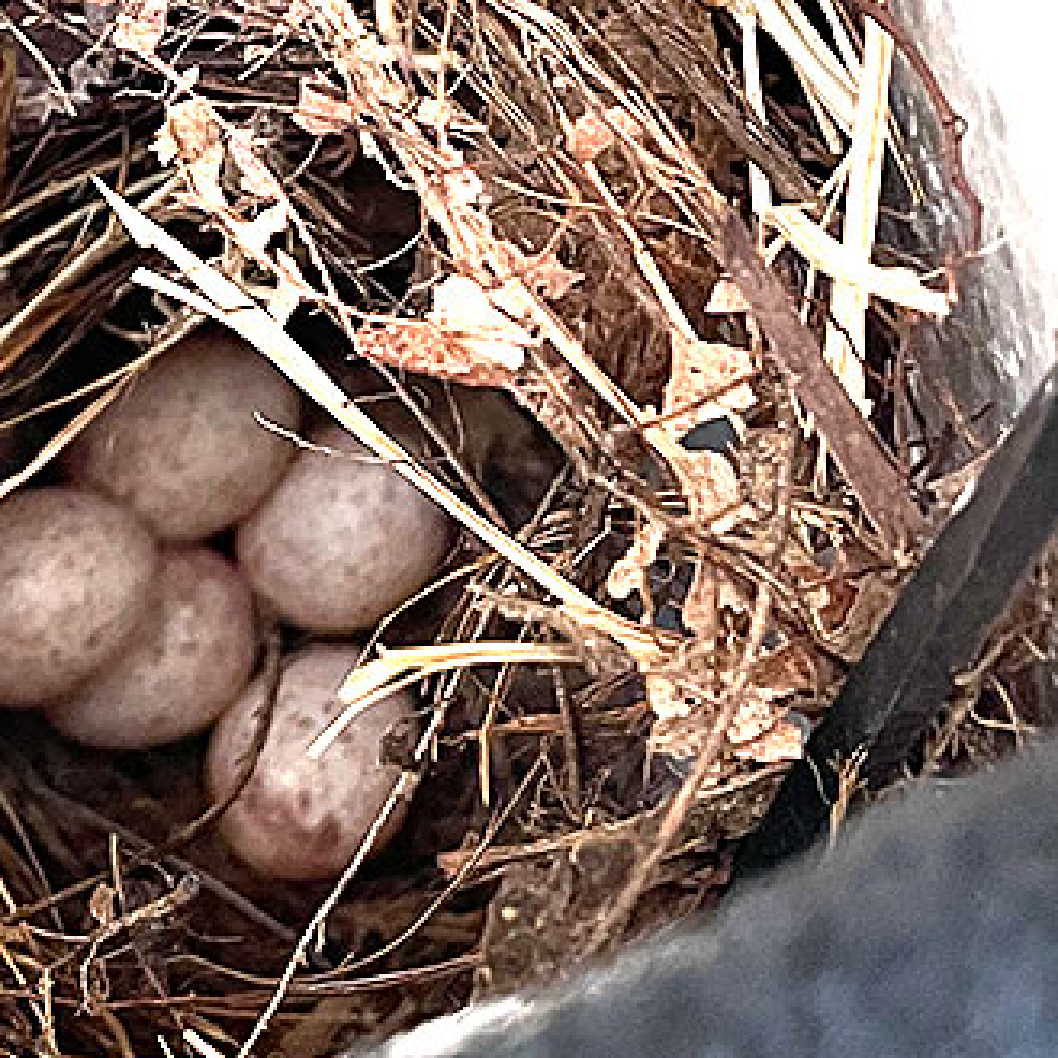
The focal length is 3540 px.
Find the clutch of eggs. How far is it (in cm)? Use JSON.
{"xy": [191, 609], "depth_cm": 25.4}
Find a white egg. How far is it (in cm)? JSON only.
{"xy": [297, 783], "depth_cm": 24.6}
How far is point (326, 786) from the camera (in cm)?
24.5
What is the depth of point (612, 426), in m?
0.217
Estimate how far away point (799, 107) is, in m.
0.221
